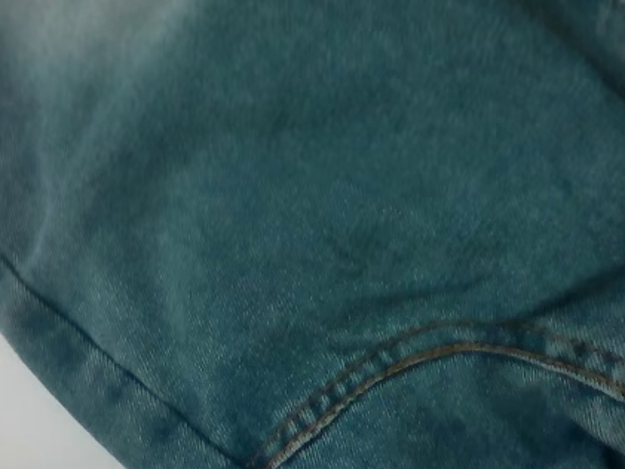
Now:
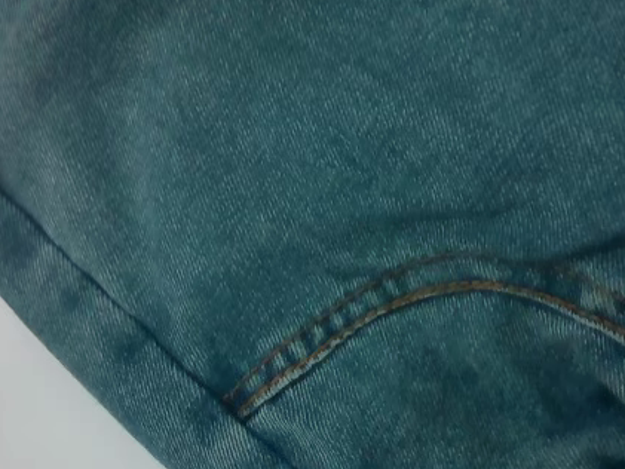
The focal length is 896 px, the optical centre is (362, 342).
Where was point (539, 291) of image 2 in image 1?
[511, 347]
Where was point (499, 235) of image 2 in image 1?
[471, 302]
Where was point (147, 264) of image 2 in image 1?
[178, 357]
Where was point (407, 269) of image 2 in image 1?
[398, 340]
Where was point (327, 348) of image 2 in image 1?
[333, 413]
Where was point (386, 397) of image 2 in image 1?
[385, 448]
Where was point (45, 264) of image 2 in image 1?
[92, 367]
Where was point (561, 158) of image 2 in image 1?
[516, 234]
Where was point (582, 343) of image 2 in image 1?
[551, 387]
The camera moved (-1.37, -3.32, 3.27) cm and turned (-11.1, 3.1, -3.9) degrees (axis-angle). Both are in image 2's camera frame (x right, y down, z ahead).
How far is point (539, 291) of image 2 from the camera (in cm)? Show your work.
Same point in image 1: (511, 347)
Lens distortion: small
With the camera's turn undone = (511, 347) rotated by (11.1, -3.1, 3.9) degrees = (469, 181)
Parallax in y = 181 - 291 = -110 px
Pixels from centre = 181 - 342 = -161 px
Depth = (focal length * move down - pixels from centre * move ahead) / parallax = (896 * (-3.32) - (-161) * 3.27) / (-110) = (-2974.72 - (-526.47)) / (-110) = -2448.25 / (-110) = 22.3 cm
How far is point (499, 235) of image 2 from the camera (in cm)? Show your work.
Same point in image 1: (471, 302)
Lens distortion: small
With the camera's turn undone = (471, 302) rotated by (11.1, -3.1, 3.9) degrees = (433, 131)
Parallax in y = 131 - 235 = -104 px
Pixels from centre = 131 - 342 = -211 px
Depth = (focal length * move down - pixels from centre * move ahead) / parallax = (896 * (-3.32) - (-211) * 3.27) / (-104) = (-2974.72 - (-689.97)) / (-104) = -2284.75 / (-104) = 22.0 cm
